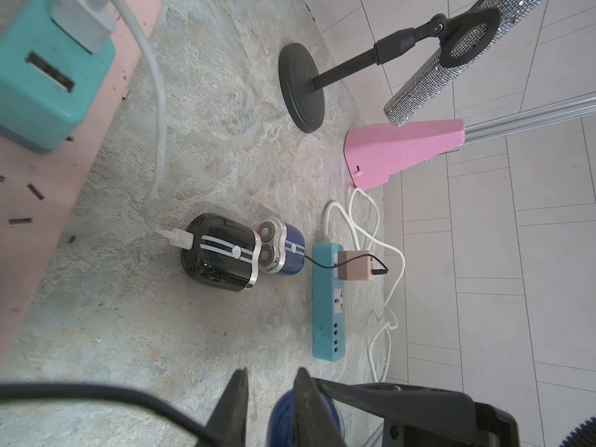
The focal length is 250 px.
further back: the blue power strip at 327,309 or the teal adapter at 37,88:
The blue power strip
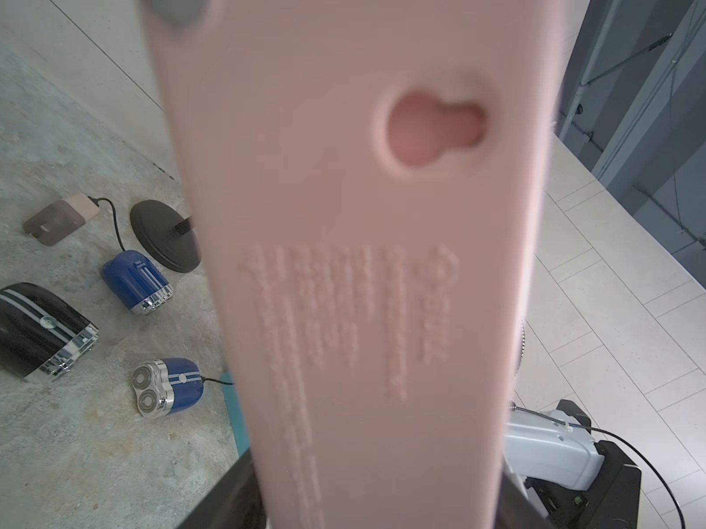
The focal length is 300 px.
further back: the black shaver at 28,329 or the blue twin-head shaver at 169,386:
The blue twin-head shaver
